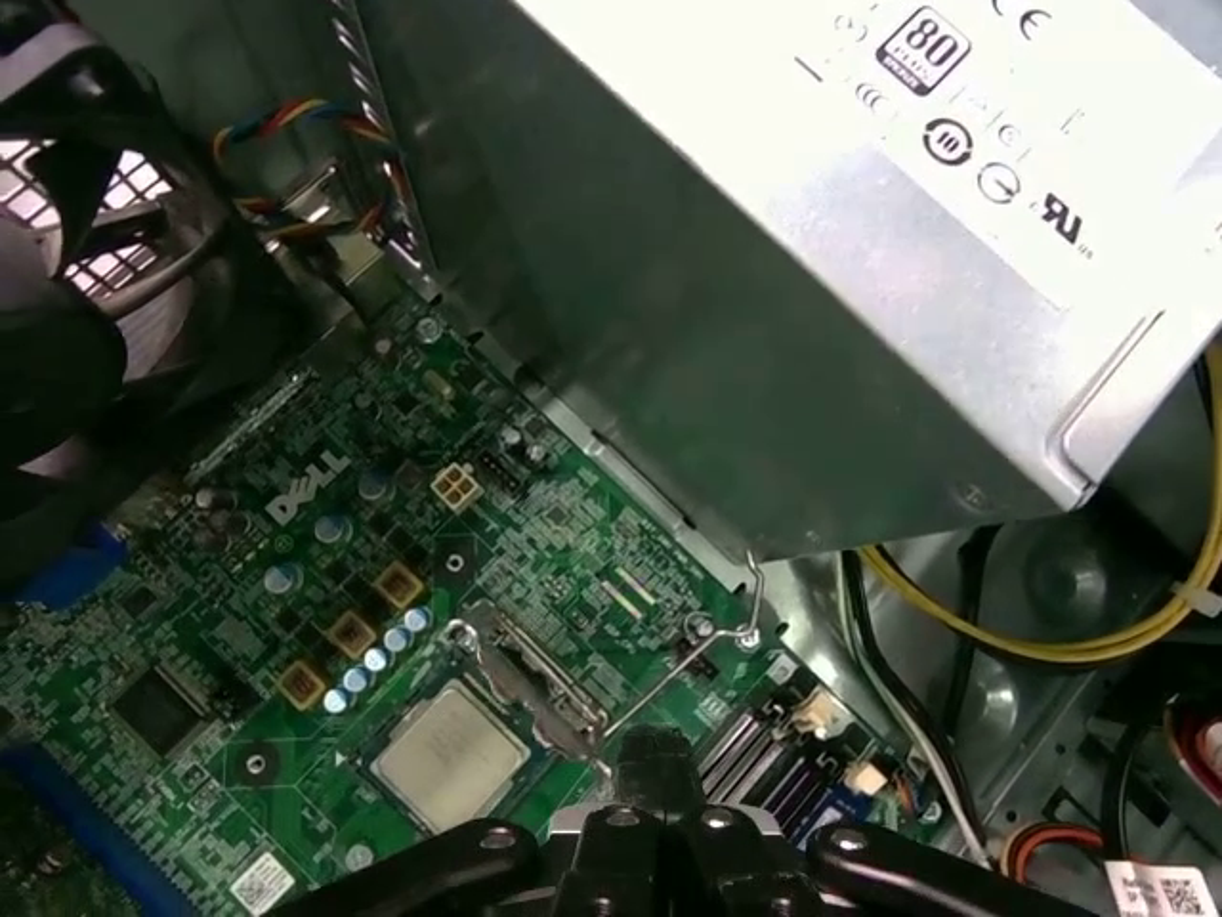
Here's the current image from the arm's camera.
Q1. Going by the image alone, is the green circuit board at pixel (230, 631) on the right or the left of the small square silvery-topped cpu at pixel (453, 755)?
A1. left

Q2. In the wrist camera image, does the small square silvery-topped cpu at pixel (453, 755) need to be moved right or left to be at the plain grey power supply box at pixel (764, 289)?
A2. right

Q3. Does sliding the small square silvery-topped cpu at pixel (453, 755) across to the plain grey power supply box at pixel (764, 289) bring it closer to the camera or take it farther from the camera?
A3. closer

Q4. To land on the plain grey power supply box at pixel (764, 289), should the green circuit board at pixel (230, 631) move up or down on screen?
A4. up

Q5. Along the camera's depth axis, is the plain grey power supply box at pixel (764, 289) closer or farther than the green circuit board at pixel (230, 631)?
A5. closer

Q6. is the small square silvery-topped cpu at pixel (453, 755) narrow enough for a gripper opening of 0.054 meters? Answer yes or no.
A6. yes

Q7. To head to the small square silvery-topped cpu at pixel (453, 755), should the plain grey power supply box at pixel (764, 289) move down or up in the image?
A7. down

